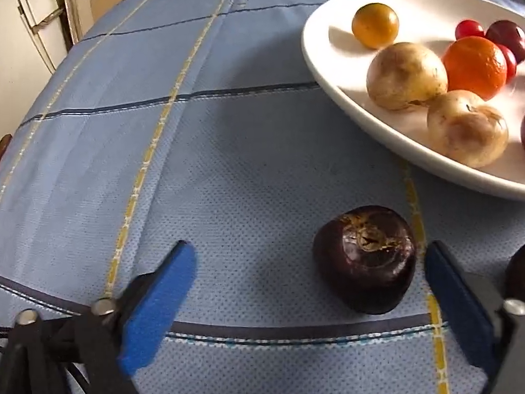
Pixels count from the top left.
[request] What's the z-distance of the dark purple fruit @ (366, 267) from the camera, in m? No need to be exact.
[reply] 0.10 meters
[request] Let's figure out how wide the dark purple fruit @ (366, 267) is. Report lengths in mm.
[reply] 37 millimeters
